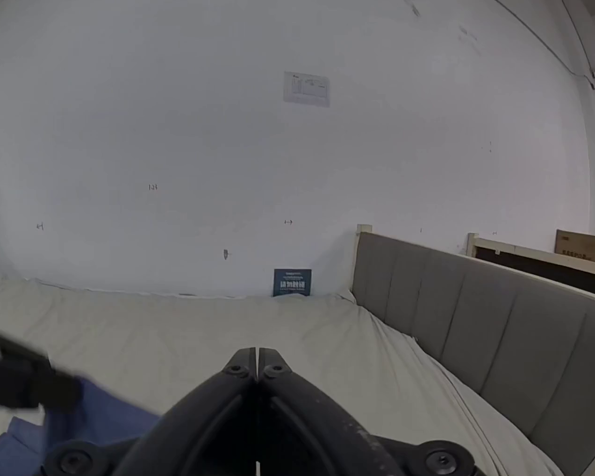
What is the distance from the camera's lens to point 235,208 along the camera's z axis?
1.119m

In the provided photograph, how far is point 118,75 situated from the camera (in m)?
0.888

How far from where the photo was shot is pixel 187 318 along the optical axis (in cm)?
81.7

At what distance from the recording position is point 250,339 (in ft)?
2.389

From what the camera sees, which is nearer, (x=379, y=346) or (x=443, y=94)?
(x=379, y=346)

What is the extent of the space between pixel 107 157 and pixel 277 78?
86.3 cm

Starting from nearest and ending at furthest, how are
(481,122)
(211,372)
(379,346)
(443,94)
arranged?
1. (211,372)
2. (379,346)
3. (443,94)
4. (481,122)

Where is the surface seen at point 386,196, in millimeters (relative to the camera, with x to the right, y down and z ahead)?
(449, -203, 1285)

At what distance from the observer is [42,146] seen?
82.7 cm

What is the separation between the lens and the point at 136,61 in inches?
35.45

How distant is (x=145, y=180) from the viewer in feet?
3.288

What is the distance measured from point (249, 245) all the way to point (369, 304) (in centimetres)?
56.5

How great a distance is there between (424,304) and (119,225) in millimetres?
1204

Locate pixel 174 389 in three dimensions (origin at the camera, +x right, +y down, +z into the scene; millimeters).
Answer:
(-248, 321, 456)

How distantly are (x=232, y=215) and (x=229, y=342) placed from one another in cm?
58.4

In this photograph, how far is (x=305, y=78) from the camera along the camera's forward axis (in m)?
1.117

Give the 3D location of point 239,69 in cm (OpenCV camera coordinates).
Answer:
(-24.4, -77.5, 103.7)

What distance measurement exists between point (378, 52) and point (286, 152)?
0.806 metres

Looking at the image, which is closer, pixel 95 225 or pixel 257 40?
pixel 95 225

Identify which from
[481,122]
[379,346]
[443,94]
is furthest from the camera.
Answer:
[481,122]

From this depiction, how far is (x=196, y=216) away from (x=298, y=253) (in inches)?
19.23

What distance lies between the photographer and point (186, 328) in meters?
0.743

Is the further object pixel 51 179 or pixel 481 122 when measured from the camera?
pixel 481 122
